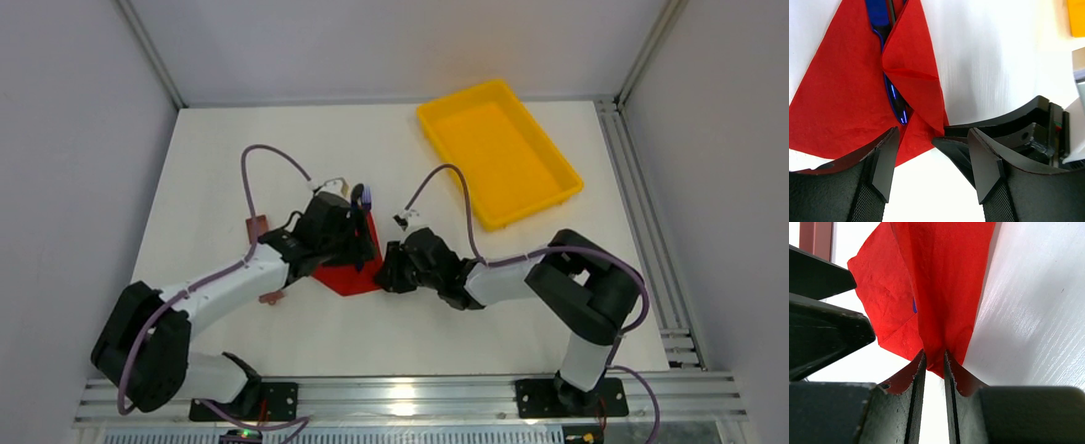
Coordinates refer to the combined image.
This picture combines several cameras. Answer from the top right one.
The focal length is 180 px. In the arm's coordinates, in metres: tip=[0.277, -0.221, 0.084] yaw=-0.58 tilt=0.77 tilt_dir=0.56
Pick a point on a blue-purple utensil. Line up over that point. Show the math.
Blue-purple utensil: pixel (893, 97)
Where the gripper would land: (911, 117)
Offset right in the picture ≈ -0.019 m
Offset up in the picture ≈ 0.024 m
Picture right, in the arm's axes = (cos(yaw), sin(yaw)) = (cos(-0.58), sin(-0.58)) = (0.836, -0.548)
Picture up, in the arm's axes = (-sin(yaw), cos(yaw)) = (0.548, 0.836)
Move = offset right × picture right + offset up × picture up = -0.019 × (0.836, -0.548) + 0.024 × (0.548, 0.836) = (-0.003, 0.030) m
New position = tip + move = (0.277, -0.221) + (-0.003, 0.030) = (0.274, -0.191) m
Length of the move = √((-0.003)² + 0.030²) = 0.030 m
Already lined up (within 0.02 m)? 0.030 ≥ 0.02, so no
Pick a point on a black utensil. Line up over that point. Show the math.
Black utensil: pixel (891, 11)
Where the gripper would land: (911, 117)
Offset right in the picture ≈ -0.018 m
Offset up in the picture ≈ 0.110 m
Picture right, in the arm's axes = (cos(yaw), sin(yaw)) = (cos(-0.58), sin(-0.58)) = (0.836, -0.548)
Picture up, in the arm's axes = (-sin(yaw), cos(yaw)) = (0.548, 0.836)
Move = offset right × picture right + offset up × picture up = -0.018 × (0.836, -0.548) + 0.110 × (0.548, 0.836) = (0.045, 0.102) m
New position = tip + move = (0.277, -0.221) + (0.045, 0.102) = (0.322, -0.119) m
Length of the move = √(0.045² + 0.102²) = 0.111 m
Already lined up (within 0.02 m)? 0.111 ≥ 0.02, so no
